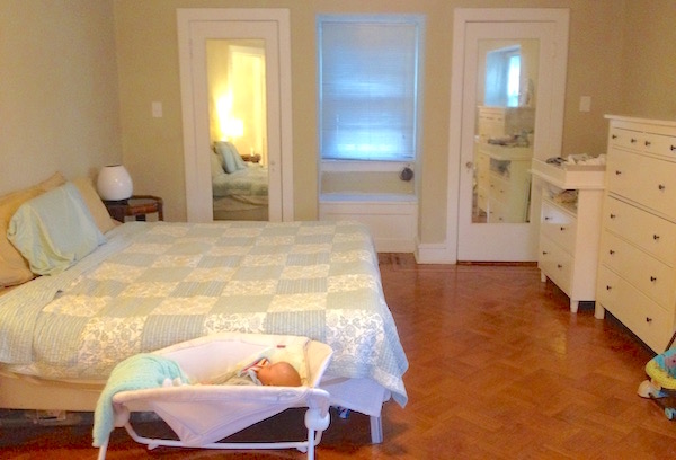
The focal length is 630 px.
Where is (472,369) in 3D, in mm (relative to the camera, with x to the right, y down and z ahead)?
(706, 730, 3311)

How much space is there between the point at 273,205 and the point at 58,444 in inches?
113

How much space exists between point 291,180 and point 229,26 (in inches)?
50.9

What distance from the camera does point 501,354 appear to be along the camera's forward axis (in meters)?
3.49

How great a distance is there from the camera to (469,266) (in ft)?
17.0

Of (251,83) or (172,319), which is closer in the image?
(172,319)

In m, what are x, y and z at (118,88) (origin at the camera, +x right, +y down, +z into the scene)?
(-1.73, -1.12, 4.99)

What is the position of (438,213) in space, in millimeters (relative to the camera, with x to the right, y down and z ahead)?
(832, -135, 5207)

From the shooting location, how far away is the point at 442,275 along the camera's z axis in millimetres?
4945

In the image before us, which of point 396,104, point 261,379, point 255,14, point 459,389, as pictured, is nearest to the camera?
point 261,379

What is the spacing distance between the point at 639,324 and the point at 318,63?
3038mm

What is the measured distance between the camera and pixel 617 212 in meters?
3.75

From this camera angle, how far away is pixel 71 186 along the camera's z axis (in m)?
3.49

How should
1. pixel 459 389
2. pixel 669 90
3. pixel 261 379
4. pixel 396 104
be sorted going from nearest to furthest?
pixel 261 379
pixel 459 389
pixel 669 90
pixel 396 104

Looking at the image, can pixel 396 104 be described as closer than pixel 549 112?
No

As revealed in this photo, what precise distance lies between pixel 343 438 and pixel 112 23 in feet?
12.3

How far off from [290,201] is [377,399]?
2825mm

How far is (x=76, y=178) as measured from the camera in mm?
4195

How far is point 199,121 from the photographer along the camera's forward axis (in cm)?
507

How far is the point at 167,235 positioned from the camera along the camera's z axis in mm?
3859

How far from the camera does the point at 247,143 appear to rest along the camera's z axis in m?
5.14

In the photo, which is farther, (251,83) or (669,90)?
(251,83)

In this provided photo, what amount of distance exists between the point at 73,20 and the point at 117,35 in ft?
2.51
